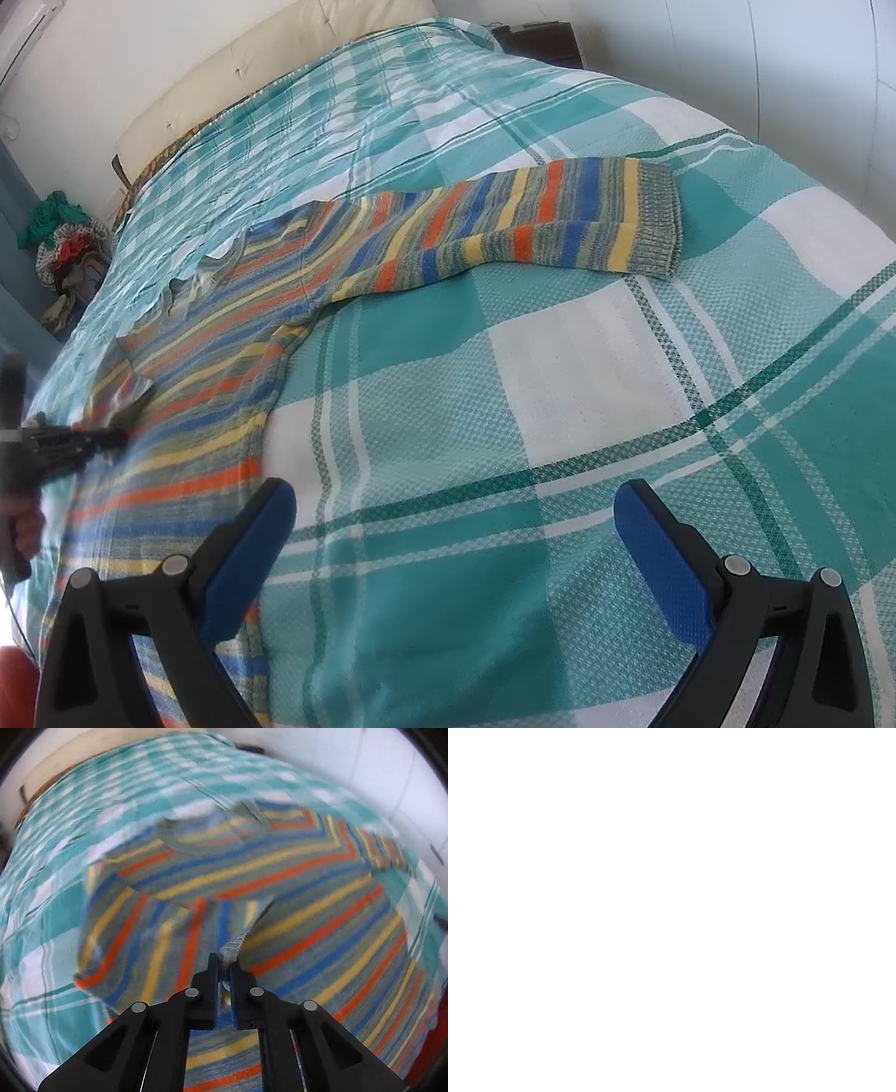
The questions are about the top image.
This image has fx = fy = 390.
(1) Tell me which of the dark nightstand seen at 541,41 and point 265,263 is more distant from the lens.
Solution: dark nightstand seen at 541,41
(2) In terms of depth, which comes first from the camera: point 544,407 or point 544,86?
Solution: point 544,407
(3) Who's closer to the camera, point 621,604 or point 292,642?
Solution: point 621,604
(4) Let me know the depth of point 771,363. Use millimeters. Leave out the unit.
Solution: 123
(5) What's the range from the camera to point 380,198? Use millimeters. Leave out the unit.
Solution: 331
